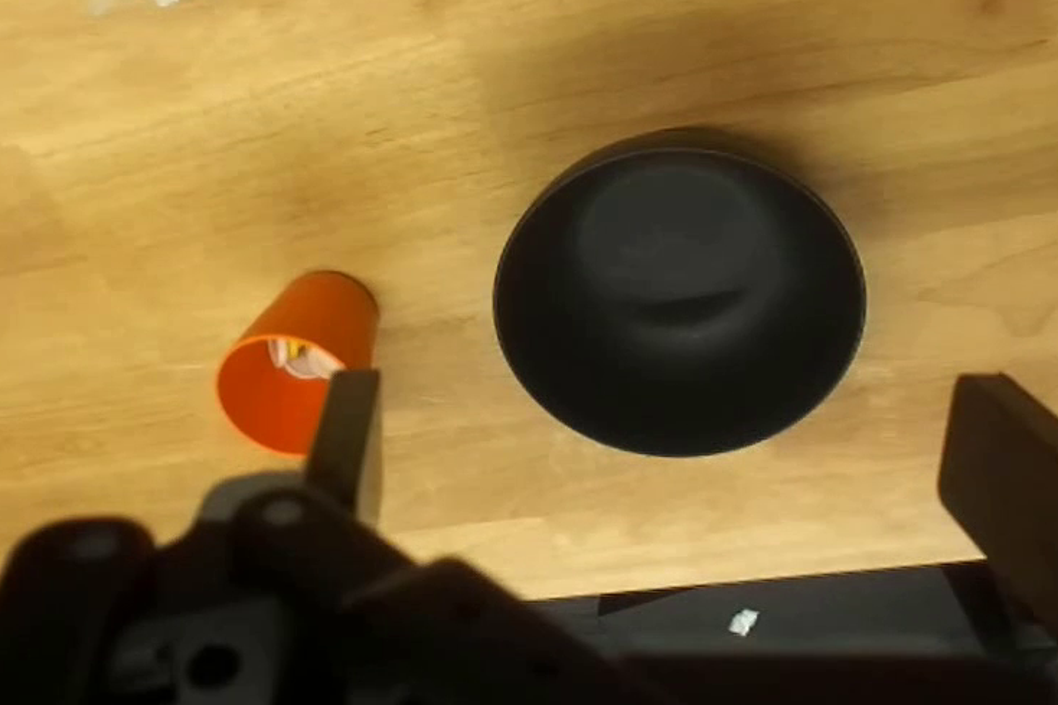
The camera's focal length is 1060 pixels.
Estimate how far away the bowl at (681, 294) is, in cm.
51.3
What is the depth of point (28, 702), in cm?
8.6
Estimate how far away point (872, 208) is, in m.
0.52
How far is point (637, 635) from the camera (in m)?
1.06
